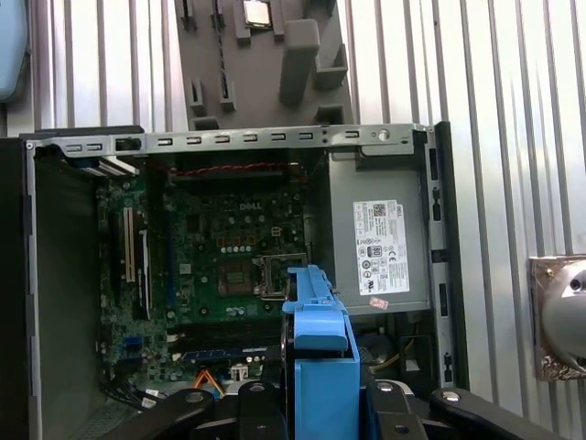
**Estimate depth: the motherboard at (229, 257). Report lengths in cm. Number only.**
43.1

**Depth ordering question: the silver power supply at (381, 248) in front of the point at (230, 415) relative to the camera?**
No

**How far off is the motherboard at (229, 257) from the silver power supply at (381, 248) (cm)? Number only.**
19.7

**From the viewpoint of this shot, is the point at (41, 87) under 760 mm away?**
Yes

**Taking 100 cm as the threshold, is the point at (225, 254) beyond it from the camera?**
No

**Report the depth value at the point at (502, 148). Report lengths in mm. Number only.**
485

